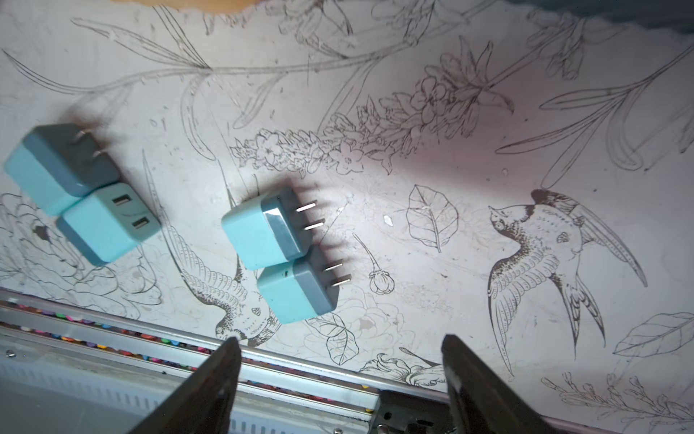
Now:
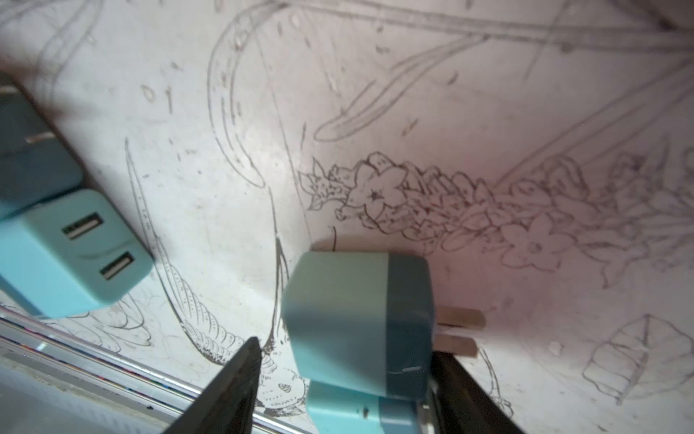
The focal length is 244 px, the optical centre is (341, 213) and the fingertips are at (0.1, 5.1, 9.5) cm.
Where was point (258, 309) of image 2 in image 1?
[227, 244]
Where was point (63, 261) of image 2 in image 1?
[114, 216]
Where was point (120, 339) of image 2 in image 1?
[140, 304]
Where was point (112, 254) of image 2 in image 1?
[137, 216]
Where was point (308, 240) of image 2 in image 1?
[244, 185]
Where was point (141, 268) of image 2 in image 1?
[153, 227]
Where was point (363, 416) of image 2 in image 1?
[285, 276]
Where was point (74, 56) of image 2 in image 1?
[118, 112]
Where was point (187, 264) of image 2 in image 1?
[180, 222]
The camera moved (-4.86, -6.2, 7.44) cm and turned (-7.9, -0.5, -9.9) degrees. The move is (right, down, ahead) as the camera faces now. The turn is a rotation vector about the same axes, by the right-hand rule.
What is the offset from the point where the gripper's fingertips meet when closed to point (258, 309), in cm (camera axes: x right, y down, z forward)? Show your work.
Same point in image 1: (227, 244)
Lens distortion: small
With the camera's turn undone = (227, 244) rotated by (7.9, 0.5, 9.9) degrees = (229, 191)
Shift in y = 191 - 309 = -118 px
Pixels from centre = 191 - 213 = -22 px
Depth = (focal length * move down - pixels from centre * move ahead) / shift = (244 * (-6.2) - (-22) * 7.44) / (-118) = (-1512.8 - (-163.68)) / (-118) = -1349.12 / (-118) = 11.4 cm
Right of the camera ~ -3.9 cm
Down from the camera ~ 4.2 cm
Offset = (right, down, depth) - fingertips = (-3.9, 4.2, 11.4) - (0.1, 5.1, 9.5) = (-4.0, -0.9, 1.9) cm
Would the fingertips close on that exact spot? no
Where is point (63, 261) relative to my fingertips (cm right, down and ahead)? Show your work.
Same point in image 1: (114, 216)
Lens distortion: small
With the camera's turn undone = (114, 216) rotated by (7.9, 0.5, 9.9) degrees = (119, 143)
Shift in y = 143 - 261 = -118 px
Pixels from centre = 143 - 213 = -70 px
Depth = (focal length * move down - pixels from centre * move ahead) / shift = (244 * (-6.2) - (-70) * 7.44) / (-118) = (-1512.8 - (-520.8)) / (-118) = -992 / (-118) = 8.4 cm
Right of the camera = (x - centre x) * depth / focal length = (63 - 341) * 8.4 / 244 = -9.6 cm
Down from the camera = (y - centre y) * depth / focal length = (261 - 213) * 8.4 / 244 = 1.7 cm
Offset = (right, down, depth) - fingertips = (-9.6, 1.7, 8.4) - (0.1, 5.1, 9.5) = (-9.7, -3.4, -1.1) cm
Would the fingertips close on that exact spot? no
